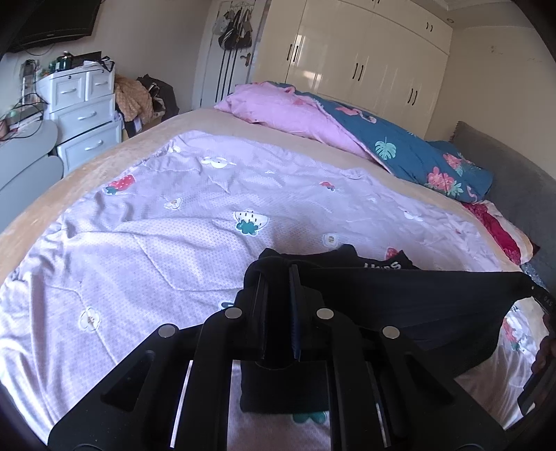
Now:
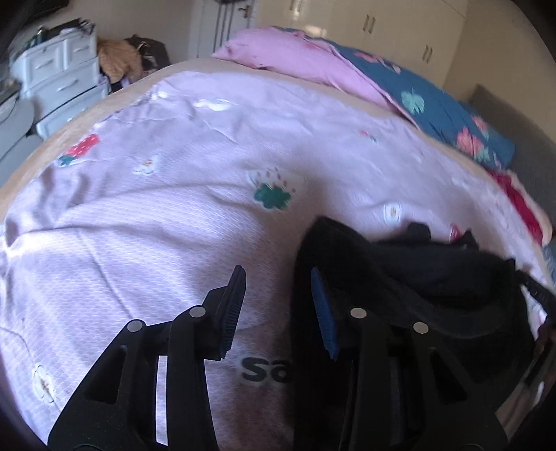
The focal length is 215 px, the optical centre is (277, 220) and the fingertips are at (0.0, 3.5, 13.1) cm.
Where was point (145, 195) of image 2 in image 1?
[175, 220]
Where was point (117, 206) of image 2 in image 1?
[158, 224]
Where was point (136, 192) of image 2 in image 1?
[169, 218]
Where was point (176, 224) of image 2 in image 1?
[192, 237]
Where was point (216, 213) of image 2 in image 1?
[215, 233]
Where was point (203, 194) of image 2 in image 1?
[209, 223]
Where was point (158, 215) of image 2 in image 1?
[183, 232]
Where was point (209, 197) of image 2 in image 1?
[212, 225]
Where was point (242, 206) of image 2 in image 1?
[229, 231]
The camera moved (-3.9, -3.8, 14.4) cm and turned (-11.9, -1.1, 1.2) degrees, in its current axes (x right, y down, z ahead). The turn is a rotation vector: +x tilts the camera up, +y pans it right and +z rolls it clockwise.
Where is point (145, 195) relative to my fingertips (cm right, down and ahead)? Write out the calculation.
Match in image 1: (175, 220)
Lens distortion: too large to triangulate
Estimated depth ≈ 16.0 cm
Right of the camera ≈ -11.5 cm
Down from the camera ≈ -2.2 cm
From the fingertips = (right, down, depth) - fingertips = (-11.5, -2.2, 16.0) - (0.0, 3.5, 13.1) = (-11.5, -5.7, 2.9) cm
Would the fingertips close on that exact spot? no
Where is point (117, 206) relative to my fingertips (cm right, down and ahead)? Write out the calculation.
Match in image 1: (158, 224)
Lens distortion: too large to triangulate
Estimated depth ≈ 14.8 cm
Right of the camera ≈ -14.0 cm
Down from the camera ≈ -1.3 cm
From the fingertips = (right, down, depth) - fingertips = (-14.0, -1.3, 14.8) - (0.0, 3.5, 13.1) = (-14.0, -4.8, 1.7) cm
Would the fingertips close on that exact spot? no
